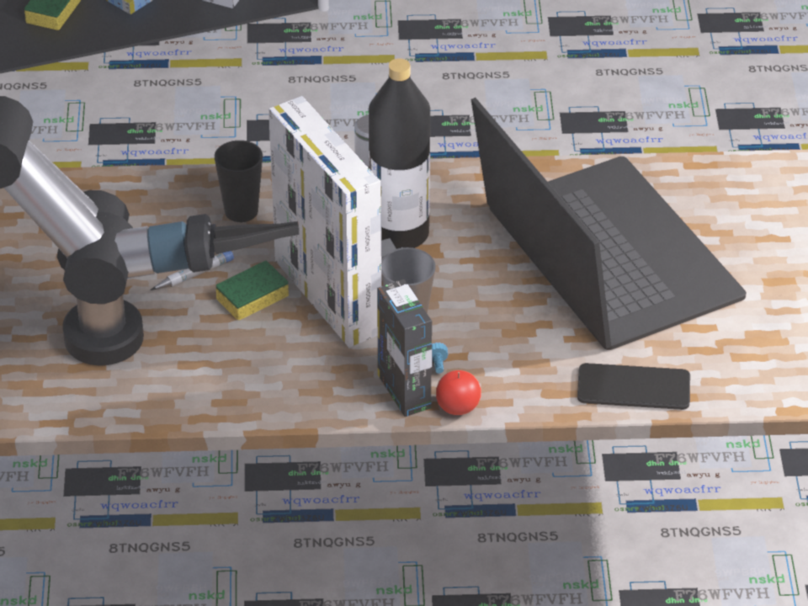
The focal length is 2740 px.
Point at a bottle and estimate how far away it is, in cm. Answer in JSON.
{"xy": [401, 156], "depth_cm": 388.0}
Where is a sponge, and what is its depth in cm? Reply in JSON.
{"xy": [252, 290], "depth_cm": 389.9}
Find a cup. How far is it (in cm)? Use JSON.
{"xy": [239, 178], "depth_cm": 397.8}
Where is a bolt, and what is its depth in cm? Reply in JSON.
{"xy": [438, 356], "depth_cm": 381.7}
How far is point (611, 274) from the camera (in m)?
3.95
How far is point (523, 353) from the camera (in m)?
3.85
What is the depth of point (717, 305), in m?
3.90
